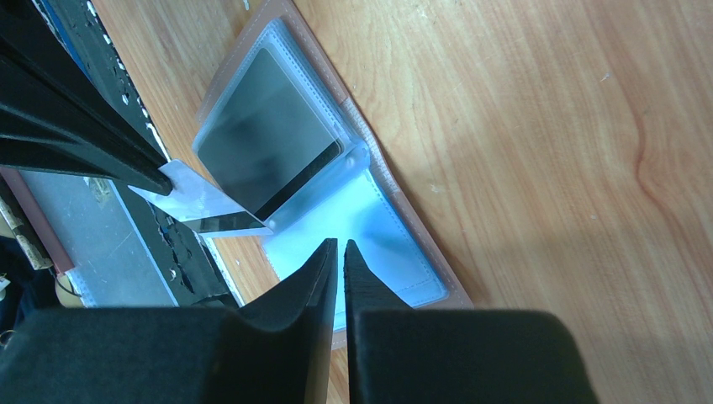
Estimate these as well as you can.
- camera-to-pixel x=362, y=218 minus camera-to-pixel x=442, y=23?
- 3.7 cm.
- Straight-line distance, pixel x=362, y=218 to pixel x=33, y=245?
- 61.3 cm.
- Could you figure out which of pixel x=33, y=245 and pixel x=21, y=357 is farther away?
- Pixel x=33, y=245.
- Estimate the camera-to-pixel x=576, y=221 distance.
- 11.4 cm.
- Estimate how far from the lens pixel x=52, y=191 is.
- 48.9 cm.
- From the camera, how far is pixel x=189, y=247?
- 29.3 cm.
